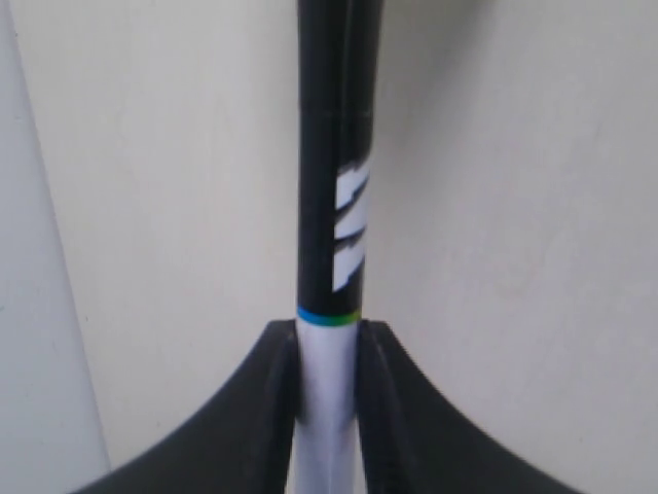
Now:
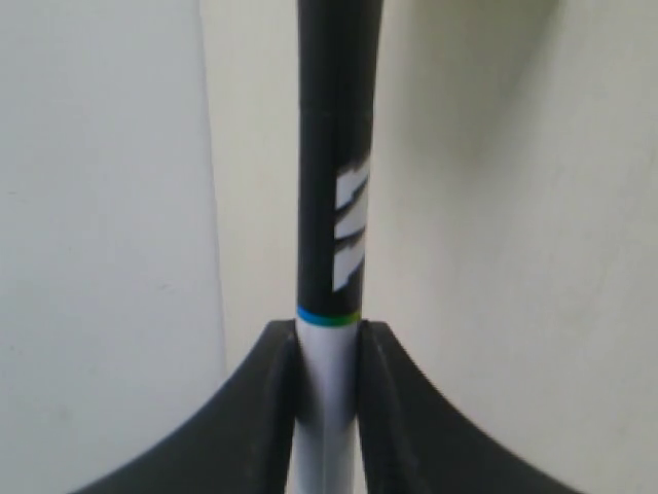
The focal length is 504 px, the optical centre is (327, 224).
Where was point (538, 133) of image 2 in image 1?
[480, 112]
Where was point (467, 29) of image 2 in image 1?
out of view
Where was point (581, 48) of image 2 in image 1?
[528, 24]
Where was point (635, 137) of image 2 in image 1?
[586, 114]
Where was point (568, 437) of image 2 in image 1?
[513, 404]
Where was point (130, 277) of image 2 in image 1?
out of view
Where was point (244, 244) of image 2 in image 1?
[102, 248]
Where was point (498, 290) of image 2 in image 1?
[436, 273]
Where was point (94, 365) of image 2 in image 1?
out of view
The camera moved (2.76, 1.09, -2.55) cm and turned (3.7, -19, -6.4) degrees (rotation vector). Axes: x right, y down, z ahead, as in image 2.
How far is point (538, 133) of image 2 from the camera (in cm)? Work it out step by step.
Match in image 1: (480, 112)
Lens distortion: small
Without the rotation = (480, 112) rotated by (-3.7, 19, 6.4) degrees = (701, 160)
Disparity in x = 701 − 538 = 163 px
Pixels from centre = 701 − 327 = 374 px
Depth = (focal length × move right − pixels from centre × move ahead) ÷ disparity = (504 × 2.76 − 374 × (-2.55)) ÷ 163 = (1391.04 − (-953.7)) ÷ 163 = 2344.74 ÷ 163 = 14.4 cm
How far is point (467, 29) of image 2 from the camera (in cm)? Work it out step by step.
Match in image 1: out of view, so can't triangulate
Estimated depth ≈ 15.5 cm
